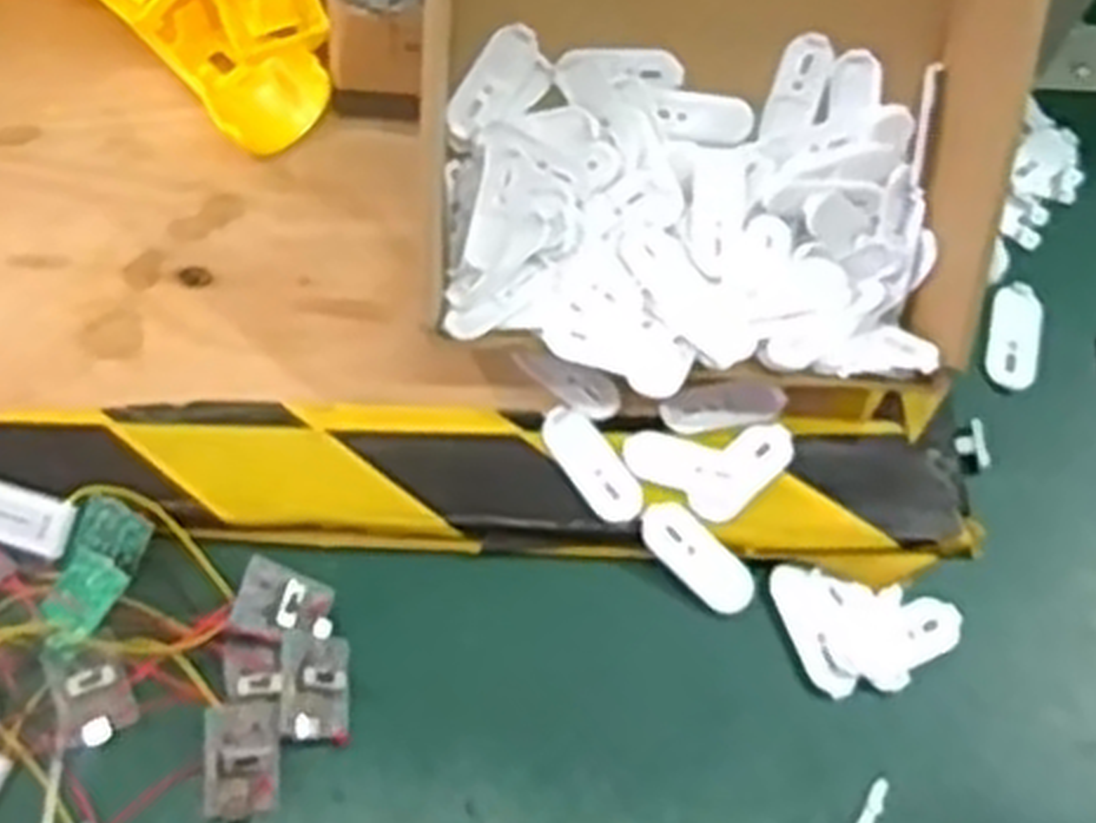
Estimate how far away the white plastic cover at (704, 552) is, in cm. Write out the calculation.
Edges: (645, 508), (747, 607)
True size ≈ 5.4 cm
Size in pixels = √((747 - 645)² + (607 - 508)²) = 142 px
Focal length ≈ 1350 px
Distance = focal length × true size / size in pixels = 1350 × 5.4 / 142 = 51.3 cm
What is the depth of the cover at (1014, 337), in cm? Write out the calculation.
Edges: (1021, 281), (1008, 392)
True size ≈ 4.8 cm
Size in pixels = √((1021 - 1008)² + (392 - 281)²) = 112 px
Distance = focal length × true size / size in pixels = 1350 × 4.8 / 112 = 57.9 cm
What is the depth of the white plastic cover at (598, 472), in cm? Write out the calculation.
Edges: (548, 410), (634, 521)
True size ≈ 5.4 cm
Size in pixels = √((634 - 548)² + (521 - 410)²) = 140 px
Distance = focal length × true size / size in pixels = 1350 × 5.4 / 140 = 52.1 cm
